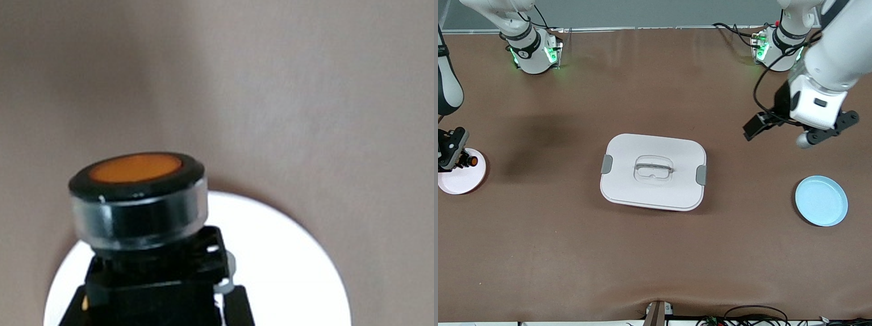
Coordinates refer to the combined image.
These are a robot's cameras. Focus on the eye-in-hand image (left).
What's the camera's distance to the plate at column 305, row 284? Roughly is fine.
about 0.31 m
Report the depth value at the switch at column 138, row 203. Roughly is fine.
about 0.12 m
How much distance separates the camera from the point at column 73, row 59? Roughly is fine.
about 0.28 m
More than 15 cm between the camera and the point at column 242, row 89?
yep
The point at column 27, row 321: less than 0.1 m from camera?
nope
